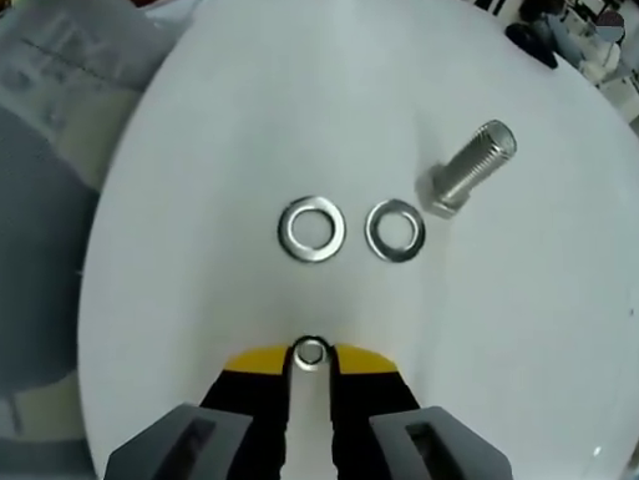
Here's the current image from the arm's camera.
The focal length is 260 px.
Q1. How far apart, point to point, are the small washer at (312,354) and the point at (228,353)? [inches]
A1. 1.7 inches

Q2. Is the distance from the camera to the point at (359,43) greater than the distance to the point at (432,292)?
A2. Yes

Q3. Please identify which of the point at (411,155) and the small washer at (312,354) is nearest the camera.
A3. The small washer at (312,354)

Q4. Less than 3.4 inches between the lens and the point at (416,55)?
A4. No

Q5. Depth comparison between the point at (228,353) and the point at (419,166): which is farther?
A5. The point at (419,166)

